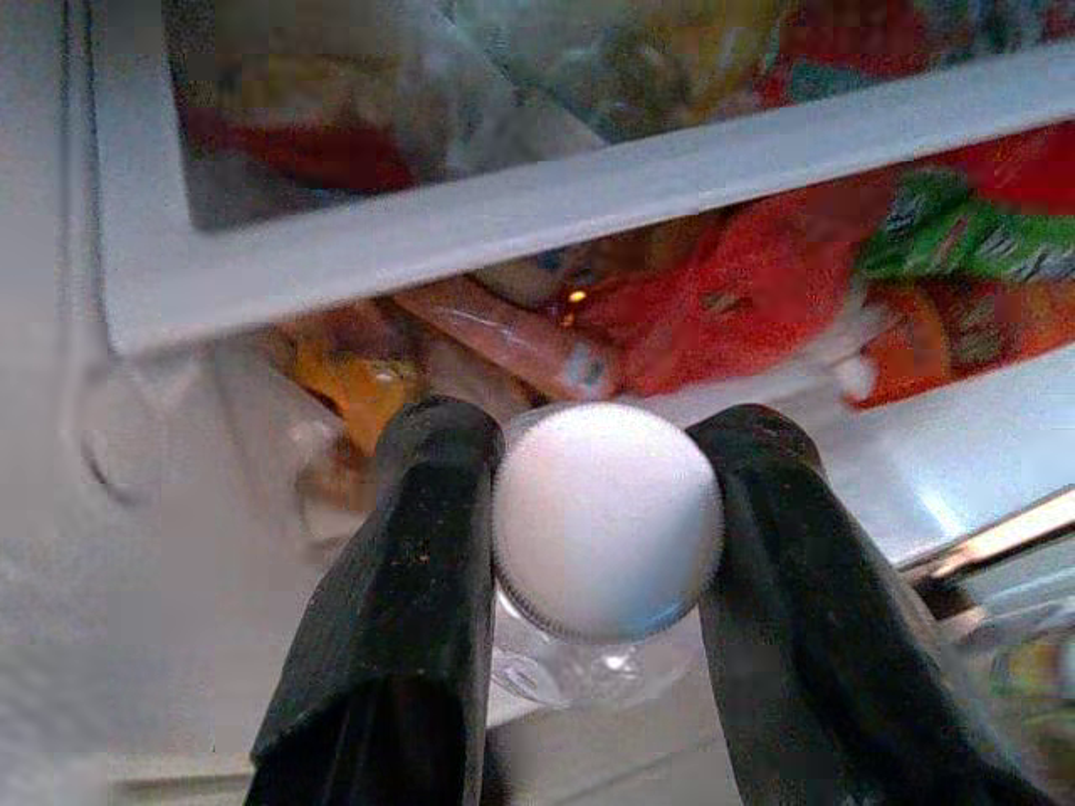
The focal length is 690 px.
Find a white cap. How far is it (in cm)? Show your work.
Pixel: (607, 496)
Endpoints: (608, 403), (608, 642)
Apparent size = 642 − 403 = 239 px
True size ≈ 2.9 cm
Distance from the camera = focal length × true size / apparent size = 690 × 2.9 / 239 = 8.4 cm
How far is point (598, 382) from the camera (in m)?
0.407
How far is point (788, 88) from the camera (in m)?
0.368
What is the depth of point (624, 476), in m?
0.085
